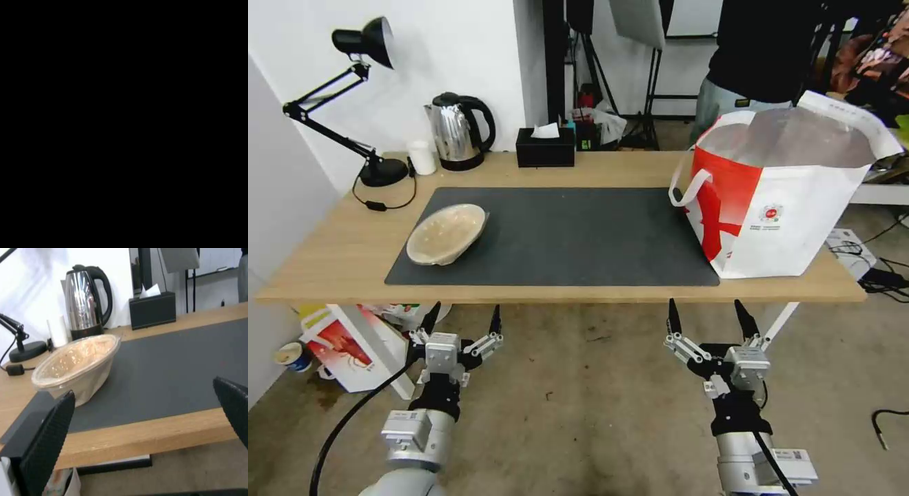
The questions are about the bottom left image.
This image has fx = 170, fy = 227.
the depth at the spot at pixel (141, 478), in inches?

41.2 inches

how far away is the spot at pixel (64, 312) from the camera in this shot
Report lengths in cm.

86.0 centimeters

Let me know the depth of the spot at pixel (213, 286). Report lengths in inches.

106.9 inches

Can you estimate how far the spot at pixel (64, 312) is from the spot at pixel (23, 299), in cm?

20.8 centimeters

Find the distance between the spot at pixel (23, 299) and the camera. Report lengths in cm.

84.5 centimeters

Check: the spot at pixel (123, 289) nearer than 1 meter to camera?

Yes

